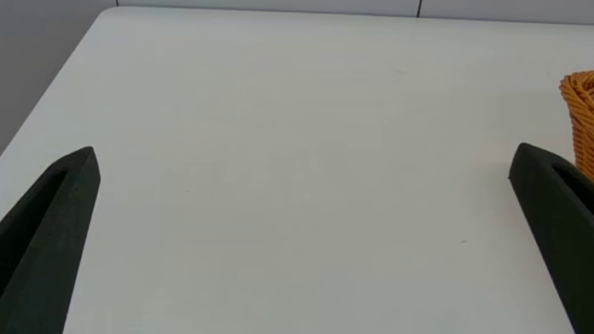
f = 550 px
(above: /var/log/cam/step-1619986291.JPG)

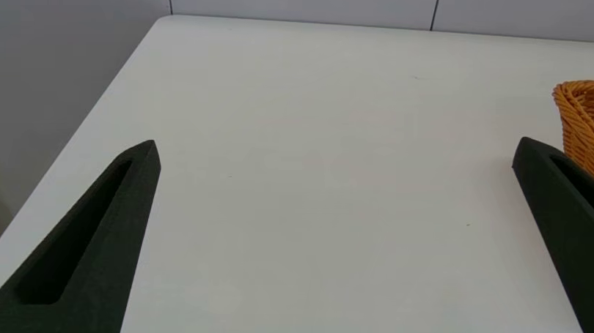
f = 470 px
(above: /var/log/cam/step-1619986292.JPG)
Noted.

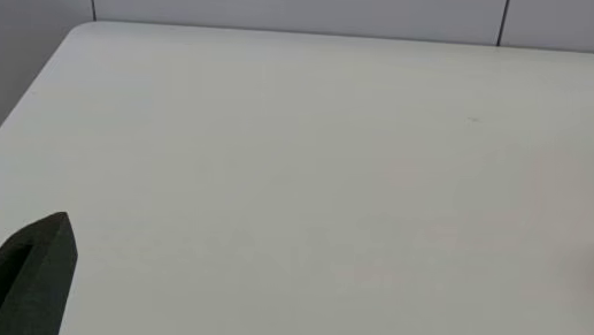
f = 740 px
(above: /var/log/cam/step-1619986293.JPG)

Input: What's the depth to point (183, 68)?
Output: The z-distance from the camera to point (183, 68) is 65.4 centimeters.
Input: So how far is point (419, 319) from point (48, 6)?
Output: Taking depth into account, point (419, 319) and point (48, 6) are 49.9 centimeters apart.
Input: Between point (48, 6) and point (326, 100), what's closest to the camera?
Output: Of point (48, 6) and point (326, 100), the lower depth value goes to point (326, 100).
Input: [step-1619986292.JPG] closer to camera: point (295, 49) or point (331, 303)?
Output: Comparing point (295, 49) and point (331, 303), the smaller distance from the camera belongs to point (331, 303).
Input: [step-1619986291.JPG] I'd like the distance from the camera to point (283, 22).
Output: Along the camera's viewing axis, point (283, 22) is 68.9 centimeters out.
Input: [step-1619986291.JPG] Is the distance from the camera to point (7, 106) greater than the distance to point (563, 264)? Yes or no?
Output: yes
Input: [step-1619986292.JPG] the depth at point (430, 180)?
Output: The range from the camera to point (430, 180) is 44.9 centimeters.
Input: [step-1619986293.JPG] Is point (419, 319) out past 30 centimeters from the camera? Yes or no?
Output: yes
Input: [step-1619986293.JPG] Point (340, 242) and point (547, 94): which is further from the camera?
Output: Of point (340, 242) and point (547, 94), the more remote from the camera is point (547, 94).
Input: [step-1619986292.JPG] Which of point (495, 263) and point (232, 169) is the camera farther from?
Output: Of point (495, 263) and point (232, 169), the one farther from the camera is point (232, 169).
